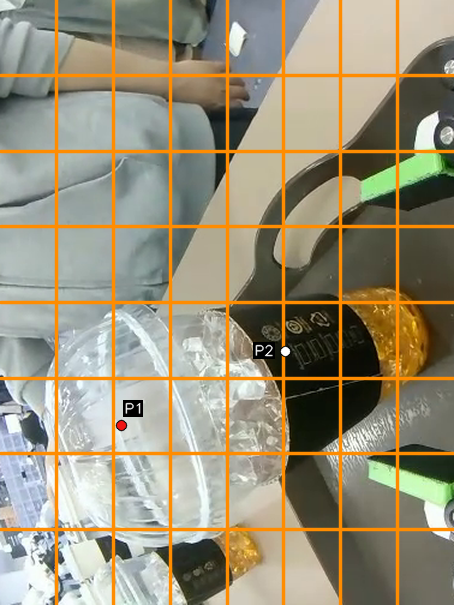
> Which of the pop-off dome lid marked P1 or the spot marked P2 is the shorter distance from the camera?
pop-off dome lid marked P1
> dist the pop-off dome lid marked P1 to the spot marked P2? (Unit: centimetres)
6.4
